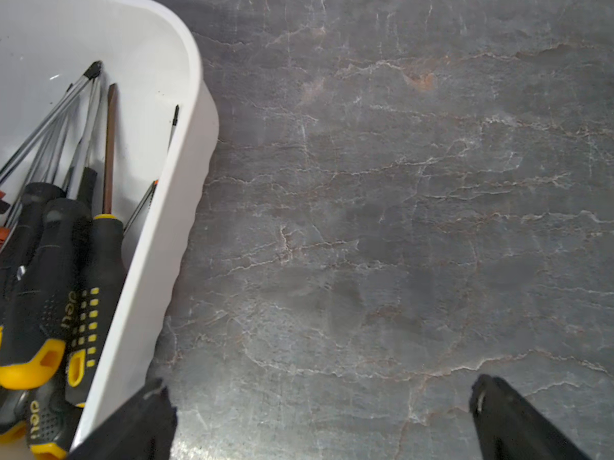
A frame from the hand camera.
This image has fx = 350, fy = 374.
remaining TCP advance to the storage box near 16,36 (cm)?
Answer:
16.2
